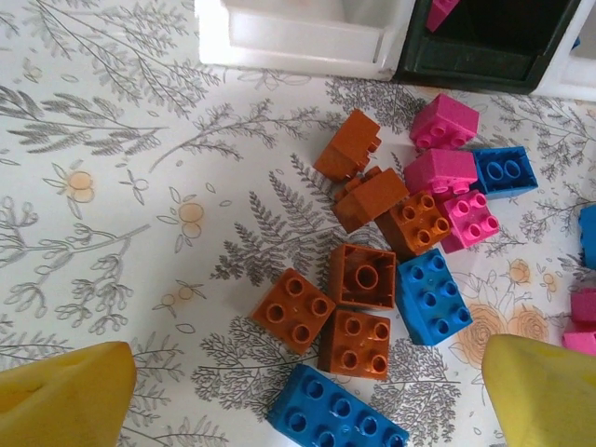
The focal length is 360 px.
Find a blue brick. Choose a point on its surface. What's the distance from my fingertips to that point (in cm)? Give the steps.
Where the fingertips would meet: at (308, 356), depth ≈ 9.4 cm
Blue brick: at (431, 306), depth ≈ 19.9 cm
Forward = object depth - fingertip depth = 19.9 - 9.4 = 10.5 cm
Right of the fingertips ≈ 7.0 cm
Down from the fingertips ≈ 1.1 cm
Total distance = sqrt(forward^2 + right^2 + down^2) = sqrt(10.5^2 + 7.0^2 + 1.1^2) = 12.7 cm
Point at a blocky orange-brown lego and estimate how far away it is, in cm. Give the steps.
Pixel: (294, 309)
Edge pixels: (269, 291), (320, 331)
Apparent size = sqrt((320 - 269)^2 + (331 - 291)^2) = 65 px
True size ≈ 3.2 cm
Distance = focal length * true size / apparent size = 360 * 3.2 / 65 = 17.7 cm
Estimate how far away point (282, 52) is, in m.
0.208
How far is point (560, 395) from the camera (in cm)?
6.7
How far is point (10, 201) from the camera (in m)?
0.174
